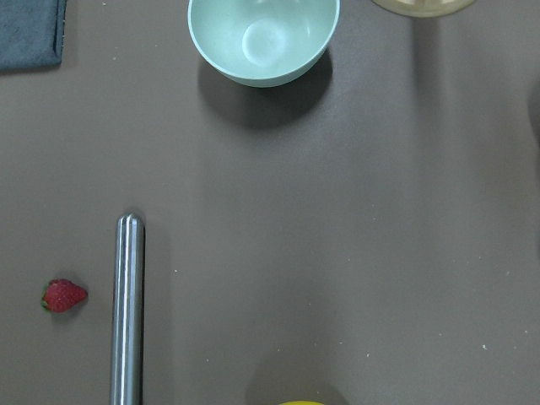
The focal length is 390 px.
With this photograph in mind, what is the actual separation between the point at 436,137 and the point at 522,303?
6.31 inches

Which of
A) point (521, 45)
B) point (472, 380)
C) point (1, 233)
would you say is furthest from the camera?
point (1, 233)

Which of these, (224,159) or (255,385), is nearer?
(255,385)

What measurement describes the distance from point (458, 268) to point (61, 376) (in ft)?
1.232

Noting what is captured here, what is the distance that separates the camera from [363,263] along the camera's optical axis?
0.350 metres

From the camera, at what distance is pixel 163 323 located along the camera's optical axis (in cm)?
36.1

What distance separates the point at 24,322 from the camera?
0.376 meters

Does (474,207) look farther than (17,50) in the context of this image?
No

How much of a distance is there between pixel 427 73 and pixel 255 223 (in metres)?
0.217

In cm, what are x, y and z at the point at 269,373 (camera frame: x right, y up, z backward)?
(-0.1, -15.2, -34.4)

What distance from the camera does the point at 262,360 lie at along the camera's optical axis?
0.346 meters

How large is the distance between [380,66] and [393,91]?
0.029 meters

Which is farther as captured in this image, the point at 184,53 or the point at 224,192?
the point at 184,53

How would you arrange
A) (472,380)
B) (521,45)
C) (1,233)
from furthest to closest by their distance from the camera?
(1,233)
(521,45)
(472,380)

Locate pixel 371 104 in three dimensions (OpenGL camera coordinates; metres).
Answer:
(0.096, 0.093, -0.373)

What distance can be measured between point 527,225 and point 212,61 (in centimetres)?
31.3

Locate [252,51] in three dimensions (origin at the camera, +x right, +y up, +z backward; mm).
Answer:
(-18, 150, -390)

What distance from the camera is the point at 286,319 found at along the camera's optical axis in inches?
13.77

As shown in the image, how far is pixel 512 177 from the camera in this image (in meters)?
0.348

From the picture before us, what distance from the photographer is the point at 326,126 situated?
37.5 cm

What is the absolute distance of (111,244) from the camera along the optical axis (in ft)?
1.246

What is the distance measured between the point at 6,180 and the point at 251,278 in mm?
277

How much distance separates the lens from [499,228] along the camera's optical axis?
342 mm
